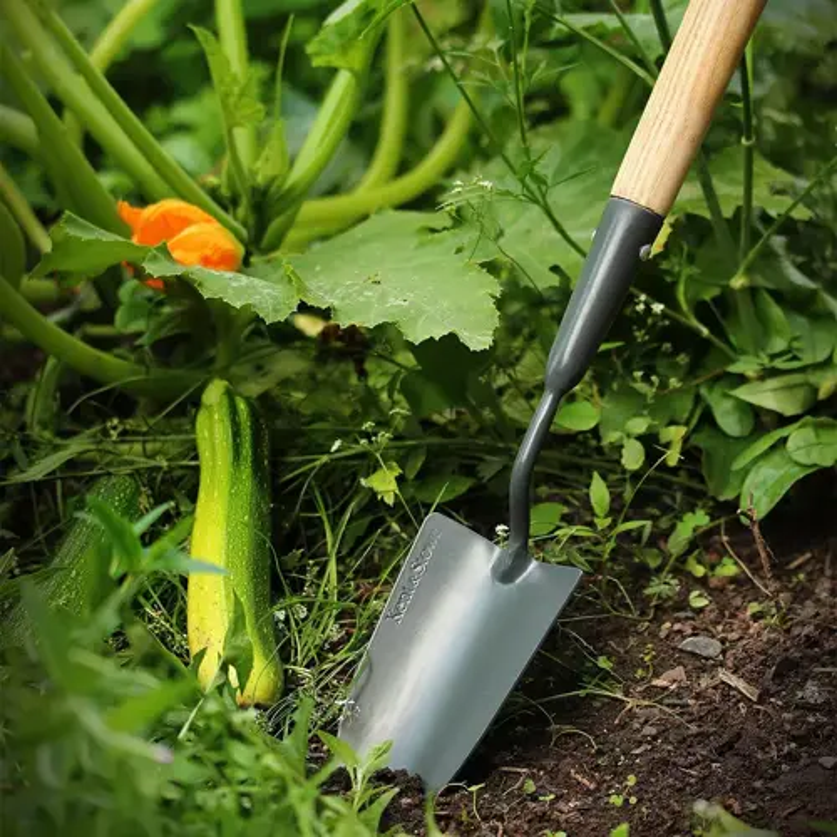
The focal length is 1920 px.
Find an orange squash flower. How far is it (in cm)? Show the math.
Location: (183, 235)
Endpoints: (118, 210), (243, 256)
Size in pixels = sqrt((243 - 118)^2 + (256 - 210)^2) = 133 px
Real size ≈ 8.6 cm
Depth = focal length * real size / size in pixels = 1920 * 8.6 / 133 = 124.2 cm
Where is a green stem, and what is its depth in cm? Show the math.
Location: (138, 129)
Endpoints: (17, 0), (241, 240)
Size in pixels = sqrt((241 - 17)^2 + (240 - 0)^2) = 328 px
Real size ≈ 21.6 cm
Depth = focal length * real size / size in pixels = 1920 * 21.6 / 328 = 126.4 cm
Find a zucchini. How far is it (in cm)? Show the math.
Location: (233, 544)
Endpoints: (223, 380), (243, 705)
Size in pixels = sqrt((243 - 223)^2 + (705 - 380)^2) = 326 px
Real size ≈ 19.3 cm
Depth = focal length * real size / size in pixels = 1920 * 19.3 / 326 = 113.7 cm
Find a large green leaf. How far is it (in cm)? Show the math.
Location: (213, 283)
Endpoints: (52, 240), (297, 300)
Size in pixels = sqrt((297 - 52)^2 + (300 - 240)^2) = 252 px
Real size ≈ 14.8 cm
Depth = focal length * real size / size in pixels = 1920 * 14.8 / 252 = 112.8 cm
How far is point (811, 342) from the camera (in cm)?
120.1
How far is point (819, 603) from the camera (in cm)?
113.6
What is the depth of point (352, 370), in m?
1.31
